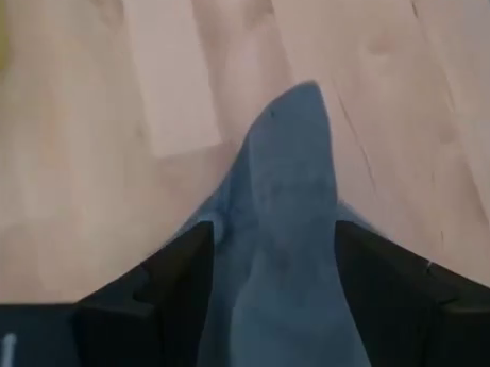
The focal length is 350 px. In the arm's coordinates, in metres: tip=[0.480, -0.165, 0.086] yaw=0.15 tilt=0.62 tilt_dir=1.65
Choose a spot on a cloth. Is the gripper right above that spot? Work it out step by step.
Cloth: at (279, 323)
Where the gripper would land: (257, 253)
Gap right in the image: about 0.012 m
Gap up in the image: about -0.036 m
Image right, in the arm's axes = (cos(yaw), sin(yaw)) = (cos(0.15), sin(0.15)) = (0.989, 0.149)
Image up, in the arm's axes = (-sin(yaw), cos(yaw)) = (-0.149, 0.989)
Move = gap right * image right + gap up * image up = 0.012 * (0.989, 0.149) + (-0.036) * (-0.149, 0.989) = (0.017, -0.034) m
Goal = tip + move = (0.480, -0.165) + (0.017, -0.034) = (0.497, -0.199) m
Distance to move = sqrt(0.017^2 + (-0.034)^2) = 0.038 m
Lined up (within 0.02 m)? 0.038 >= 0.02, so no
